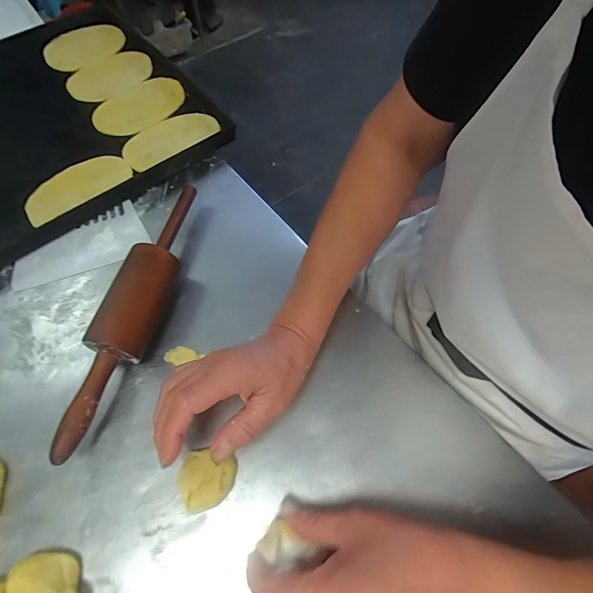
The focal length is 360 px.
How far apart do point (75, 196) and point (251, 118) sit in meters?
1.234

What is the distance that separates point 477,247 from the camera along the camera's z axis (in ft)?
0.897

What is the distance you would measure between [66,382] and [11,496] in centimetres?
10.3

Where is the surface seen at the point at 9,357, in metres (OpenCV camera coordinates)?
(-0.308, 0.064, 0.378)

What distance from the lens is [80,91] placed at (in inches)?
20.73

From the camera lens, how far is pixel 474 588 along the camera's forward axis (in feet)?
0.801

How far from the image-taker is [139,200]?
1.545 ft

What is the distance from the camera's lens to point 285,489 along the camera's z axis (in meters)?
0.338

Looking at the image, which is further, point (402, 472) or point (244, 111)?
point (244, 111)

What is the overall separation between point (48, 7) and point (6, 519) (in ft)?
5.515

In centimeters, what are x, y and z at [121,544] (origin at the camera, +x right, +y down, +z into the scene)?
(-15.0, 21.0, 31.5)

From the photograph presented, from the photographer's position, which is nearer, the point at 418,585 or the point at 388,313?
the point at 418,585

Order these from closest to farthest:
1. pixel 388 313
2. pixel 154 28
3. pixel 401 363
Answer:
pixel 401 363
pixel 388 313
pixel 154 28

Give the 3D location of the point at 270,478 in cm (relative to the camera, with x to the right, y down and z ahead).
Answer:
(-2.5, 16.6, 34.2)

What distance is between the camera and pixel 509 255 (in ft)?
0.832

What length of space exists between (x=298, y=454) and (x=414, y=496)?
108 millimetres

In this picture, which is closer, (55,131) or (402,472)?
(402,472)

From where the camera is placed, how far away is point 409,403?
39.4 cm

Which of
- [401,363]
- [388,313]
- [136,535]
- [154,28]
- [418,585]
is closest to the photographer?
[418,585]

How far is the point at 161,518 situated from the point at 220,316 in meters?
0.195

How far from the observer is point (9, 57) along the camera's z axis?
1.697 ft

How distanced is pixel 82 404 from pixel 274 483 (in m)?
0.188

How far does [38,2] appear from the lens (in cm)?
119.6
